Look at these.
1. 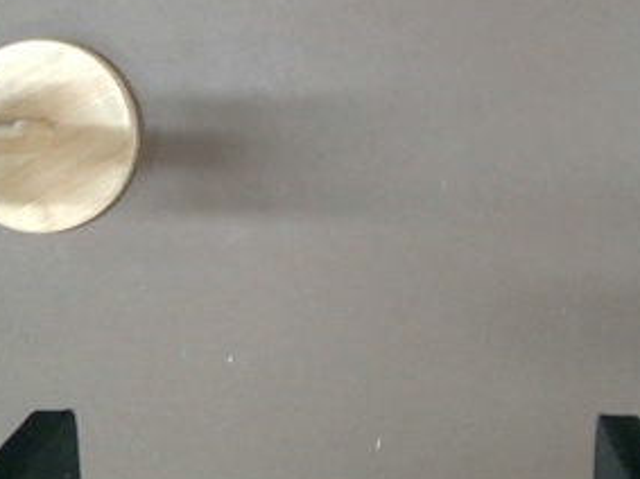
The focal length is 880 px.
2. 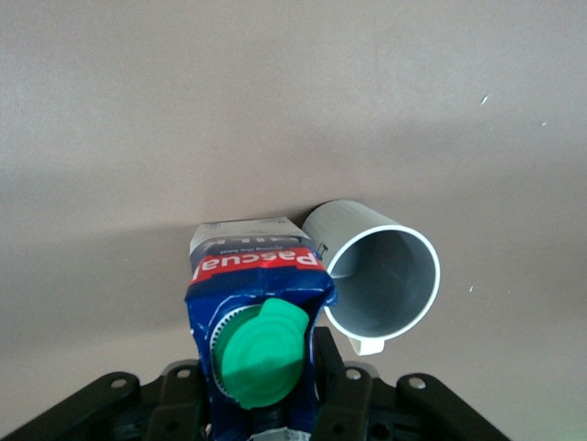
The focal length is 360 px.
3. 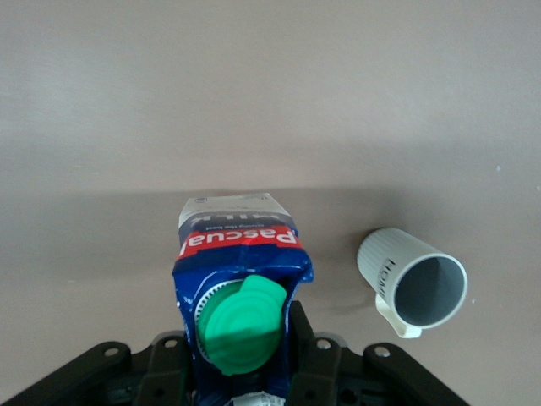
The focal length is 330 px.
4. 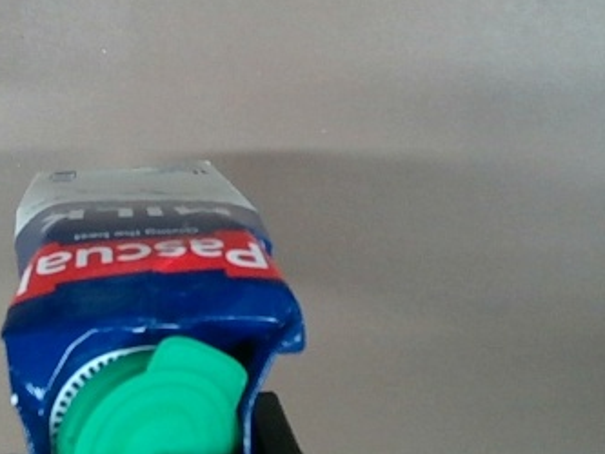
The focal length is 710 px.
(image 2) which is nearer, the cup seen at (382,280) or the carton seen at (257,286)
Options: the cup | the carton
the carton

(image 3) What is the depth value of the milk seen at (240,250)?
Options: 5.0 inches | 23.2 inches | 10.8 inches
5.0 inches

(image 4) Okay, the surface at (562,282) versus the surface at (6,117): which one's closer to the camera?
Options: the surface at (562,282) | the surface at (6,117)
the surface at (6,117)

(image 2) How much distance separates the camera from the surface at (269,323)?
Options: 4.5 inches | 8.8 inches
4.5 inches

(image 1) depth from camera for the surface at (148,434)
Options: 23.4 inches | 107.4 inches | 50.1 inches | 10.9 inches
23.4 inches

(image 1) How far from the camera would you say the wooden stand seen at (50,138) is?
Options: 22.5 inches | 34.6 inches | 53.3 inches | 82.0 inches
22.5 inches

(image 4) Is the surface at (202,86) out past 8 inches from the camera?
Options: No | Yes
Yes

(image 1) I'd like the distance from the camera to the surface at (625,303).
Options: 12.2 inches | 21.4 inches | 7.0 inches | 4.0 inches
21.4 inches

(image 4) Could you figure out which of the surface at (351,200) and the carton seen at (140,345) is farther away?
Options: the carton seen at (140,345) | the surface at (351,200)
the surface at (351,200)

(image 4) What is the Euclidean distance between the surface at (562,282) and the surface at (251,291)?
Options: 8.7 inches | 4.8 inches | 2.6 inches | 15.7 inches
15.7 inches

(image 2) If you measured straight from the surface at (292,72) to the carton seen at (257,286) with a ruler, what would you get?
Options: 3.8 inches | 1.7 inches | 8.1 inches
8.1 inches

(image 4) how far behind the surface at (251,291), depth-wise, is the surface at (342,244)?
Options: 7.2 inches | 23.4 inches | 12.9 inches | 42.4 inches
12.9 inches

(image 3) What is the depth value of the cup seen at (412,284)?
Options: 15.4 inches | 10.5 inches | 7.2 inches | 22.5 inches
15.4 inches

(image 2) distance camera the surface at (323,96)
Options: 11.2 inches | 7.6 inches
11.2 inches

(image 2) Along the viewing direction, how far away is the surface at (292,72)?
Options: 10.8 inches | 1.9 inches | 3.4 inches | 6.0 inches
10.8 inches

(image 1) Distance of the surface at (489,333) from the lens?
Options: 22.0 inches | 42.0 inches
22.0 inches

